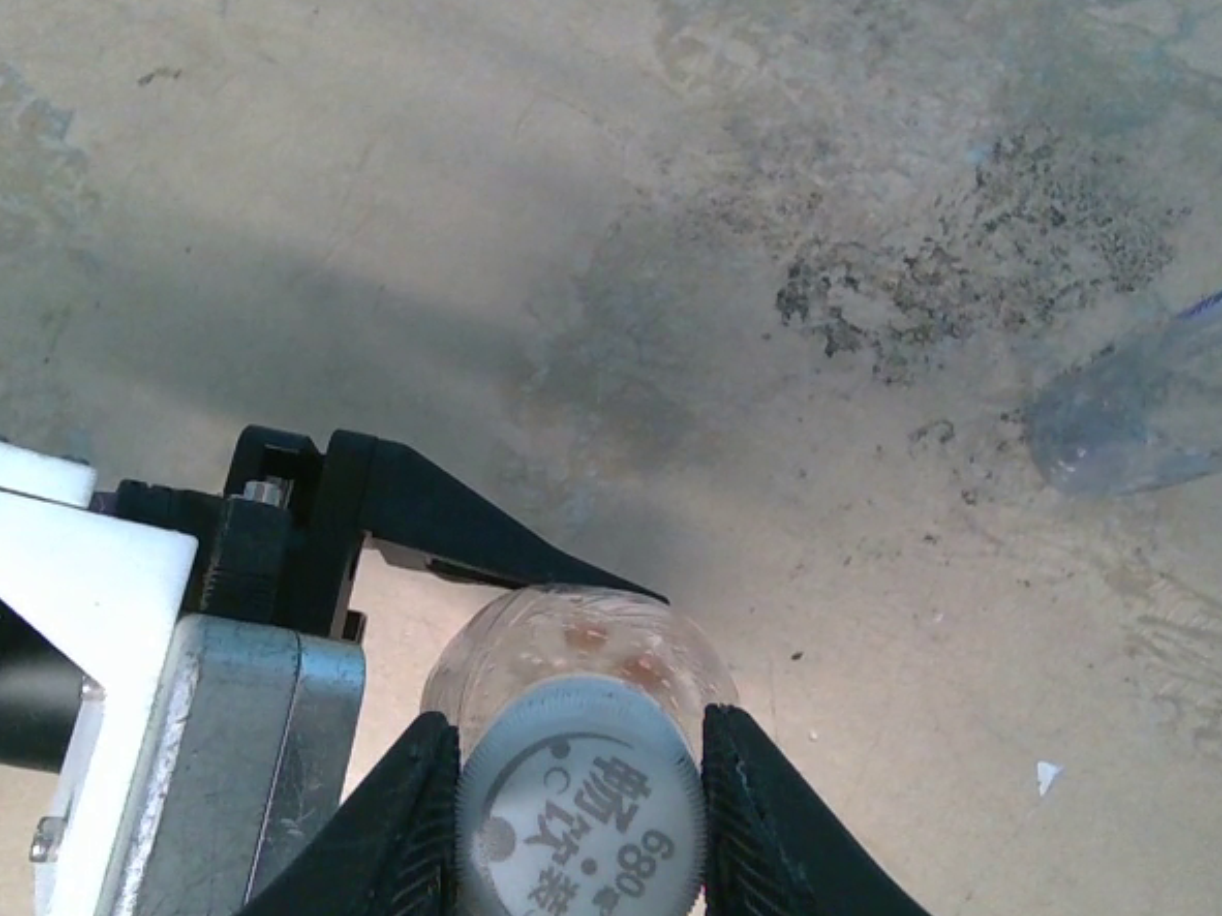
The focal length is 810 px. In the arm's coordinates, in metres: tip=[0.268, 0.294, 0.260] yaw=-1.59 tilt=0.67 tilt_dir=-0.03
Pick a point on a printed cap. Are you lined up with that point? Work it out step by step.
Printed cap: at (584, 823)
Where the gripper would land if lowered vertically: (583, 753)
Offset right in the image ~ 0.000 m
Offset up in the image ~ -0.007 m
Image right, in the arm's axes = (cos(yaw), sin(yaw)) = (cos(-1.59), sin(-1.59)) = (-0.019, -1.000)
Image up, in the arm's axes = (-sin(yaw), cos(yaw)) = (1.000, -0.019)
Move = offset right * image right + offset up * image up = 0.000 * (-0.019, -1.000) + (-0.007) * (1.000, -0.019) = (-0.007, 0.000) m
Target = tip + move = (0.268, 0.294) + (-0.007, 0.000) = (0.261, 0.294) m
Distance to move = sqrt((-0.007)**2 + 0.000**2) = 0.007 m
Lined up (within 0.02 m)? 0.007 < 0.02, so yes
